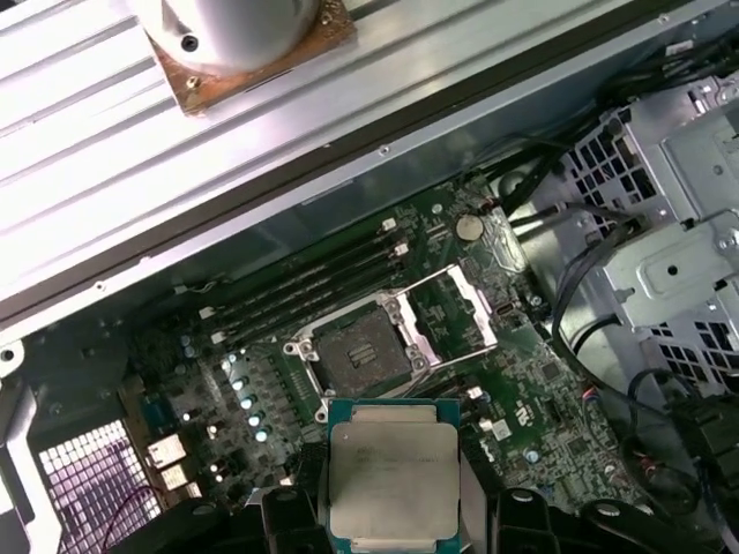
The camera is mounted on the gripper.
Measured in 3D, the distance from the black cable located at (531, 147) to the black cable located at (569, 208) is 57 mm.
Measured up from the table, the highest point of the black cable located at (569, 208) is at 53 mm.
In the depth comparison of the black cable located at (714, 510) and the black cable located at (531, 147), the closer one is the black cable located at (714, 510).
